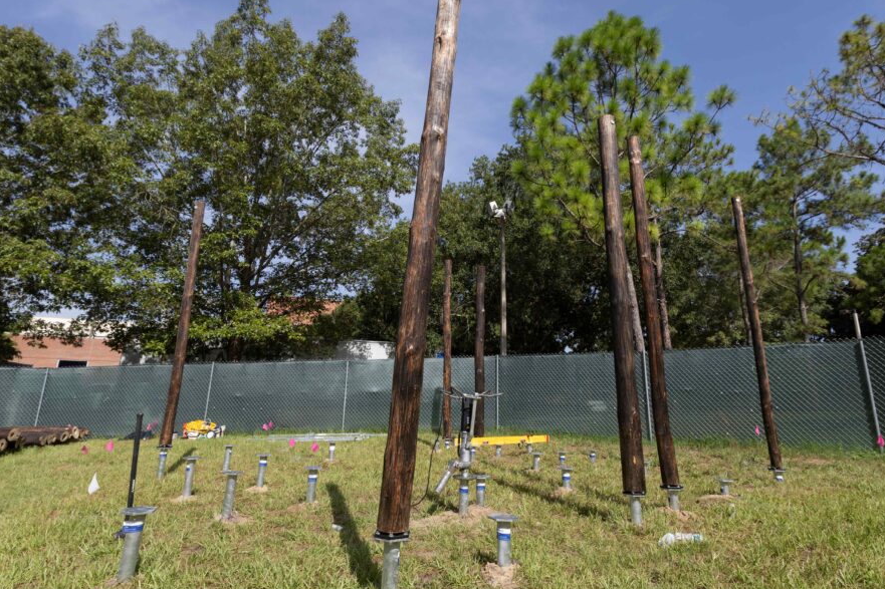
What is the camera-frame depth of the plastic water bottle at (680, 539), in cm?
384.7
